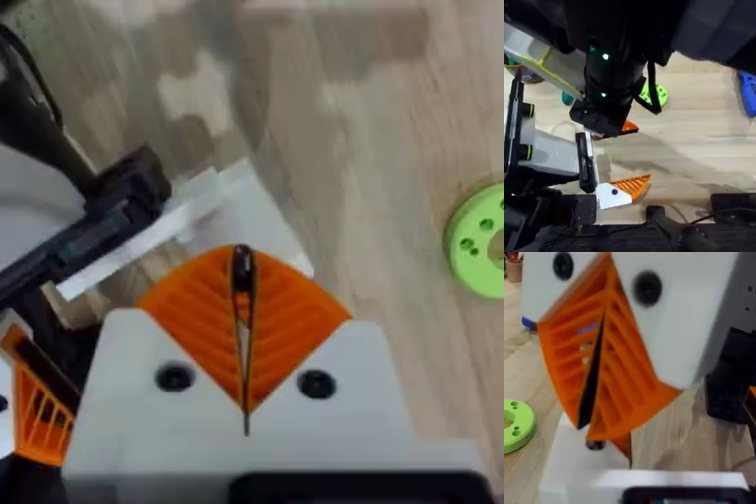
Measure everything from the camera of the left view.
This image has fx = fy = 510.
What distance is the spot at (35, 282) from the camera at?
196 millimeters
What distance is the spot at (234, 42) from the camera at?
342 millimeters
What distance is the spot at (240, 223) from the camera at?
204 millimeters
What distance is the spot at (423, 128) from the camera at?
363 millimeters
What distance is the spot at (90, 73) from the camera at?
350 millimeters
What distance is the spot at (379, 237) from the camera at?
395 millimeters
